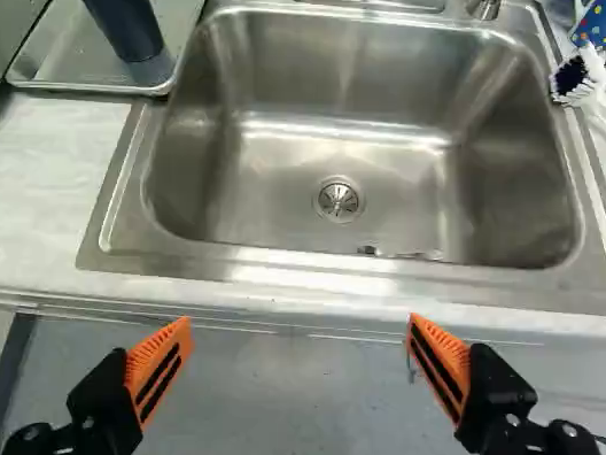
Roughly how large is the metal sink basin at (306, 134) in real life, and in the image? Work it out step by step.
True size ≈ 61.7 cm
Endpoints: (130, 120), (594, 158)
Size in pixels = √((594 - 130)² + (158 - 120)²) = 466 px
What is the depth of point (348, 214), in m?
0.559
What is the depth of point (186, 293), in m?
0.294
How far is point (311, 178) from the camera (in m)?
0.578
